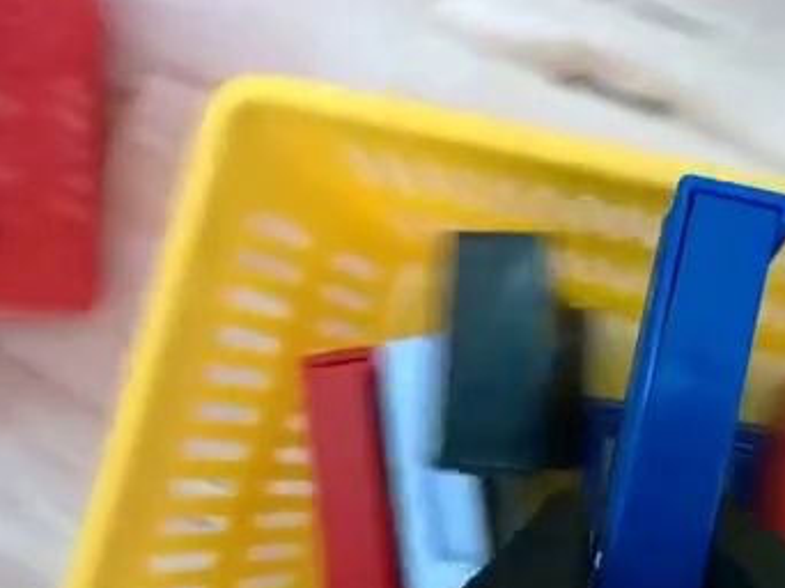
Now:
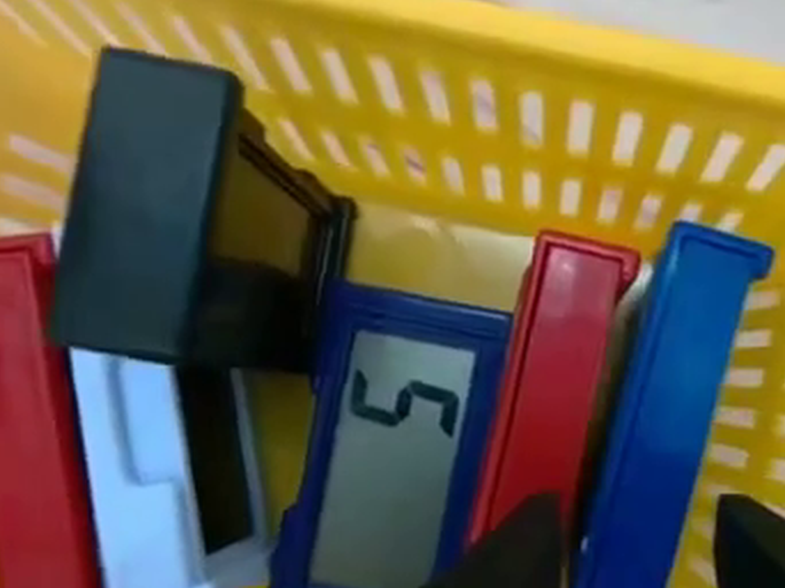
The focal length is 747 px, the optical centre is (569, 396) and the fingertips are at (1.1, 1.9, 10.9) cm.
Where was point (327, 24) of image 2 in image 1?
[634, 192]
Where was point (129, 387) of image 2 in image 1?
[441, 488]
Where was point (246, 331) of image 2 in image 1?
[537, 443]
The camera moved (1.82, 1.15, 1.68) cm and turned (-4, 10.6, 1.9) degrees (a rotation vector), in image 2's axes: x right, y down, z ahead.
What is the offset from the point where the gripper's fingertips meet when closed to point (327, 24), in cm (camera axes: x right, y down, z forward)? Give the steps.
Same point in image 1: (634, 192)
Lens distortion: small
With the camera's turn undone = (634, 192) rotated by (4, -10.6, -1.9) degrees = (487, 134)
Disparity in x = 487 - 327 = 160 px
Pixels from centre = 487 - 569 = -82 px
Depth = (focal length × move right - pixels from centre × move ahead) / disparity = (747 × 1.82 - (-82) × 1.68) / 160 = (1359.54 - (-137.76)) / 160 = 1497.3 / 160 = 9.4 cm
Right of the camera = (x - centre x) × depth / focal length = (327 - 569) × 9.4 / 747 = -3.0 cm
Down from the camera = (y - centre y) × depth / focal length = (24 - 396) × 9.4 / 747 = -4.7 cm
From the fingertips = (right, down, depth) - fingertips = (-3.0, -4.7, 9.4) - (1.1, 1.9, 10.9) = (-4.1, -6.6, -1.5) cm
Would closing now pinch that exact spot? no
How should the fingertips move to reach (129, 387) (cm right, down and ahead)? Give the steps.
Same point in image 1: (441, 488)
Lens distortion: small
With the camera's turn undone = (441, 488) rotated by (4, -10.6, -1.9) degrees = (296, 445)
Disparity in x = 296 - 129 = 167 px
Pixels from centre = 296 - 569 = -273 px
Depth = (focal length × move right - pixels from centre × move ahead) / disparity = (747 × 1.82 - (-273) × 1.68) / 167 = (1359.54 - (-458.64)) / 167 = 1818.18 / 167 = 10.9 cm
Right of the camera = (x - centre x) × depth / focal length = (129 - 569) × 10.9 / 747 = -6.4 cm
Down from the camera = (y - centre y) × depth / focal length = (387 - 396) × 10.9 / 747 = -0.1 cm
From the fingertips = (right, down, depth) - fingertips = (-6.4, -0.1, 10.9) - (1.1, 1.9, 10.9) = (-7.5, -2.0, 0.0) cm
Would closing now pinch that exact spot? no
